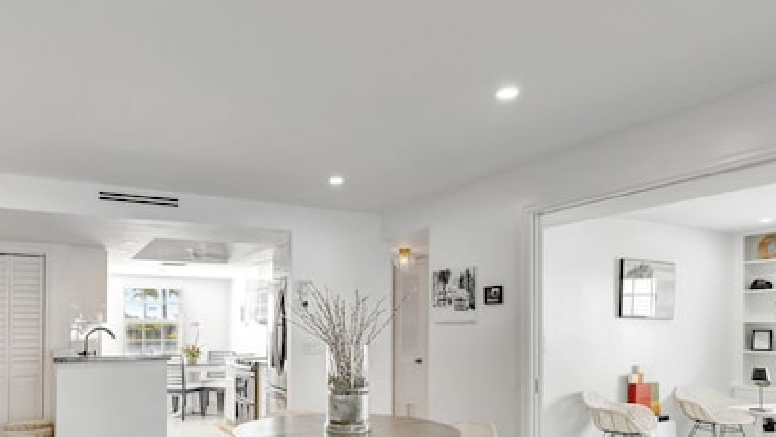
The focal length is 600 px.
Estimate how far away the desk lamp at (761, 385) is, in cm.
489.5
